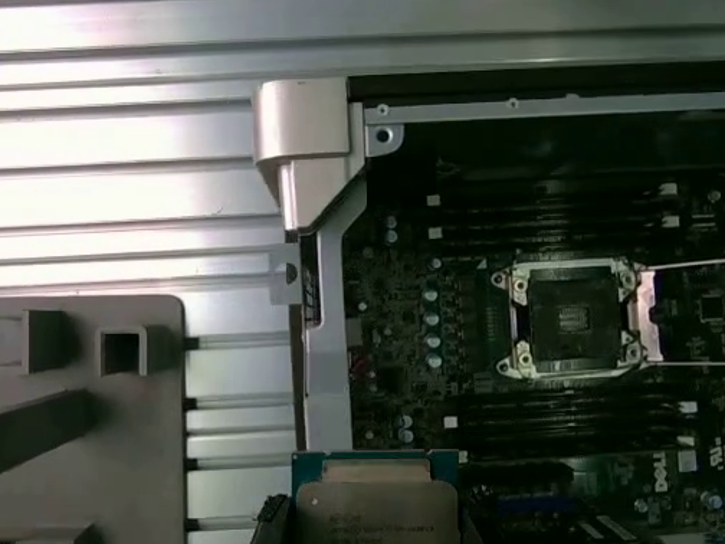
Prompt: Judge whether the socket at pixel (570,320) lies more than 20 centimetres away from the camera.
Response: Yes

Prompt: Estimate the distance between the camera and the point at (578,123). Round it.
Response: 24 centimetres

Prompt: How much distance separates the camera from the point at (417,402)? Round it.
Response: 36 centimetres

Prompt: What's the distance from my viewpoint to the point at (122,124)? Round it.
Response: 38 centimetres

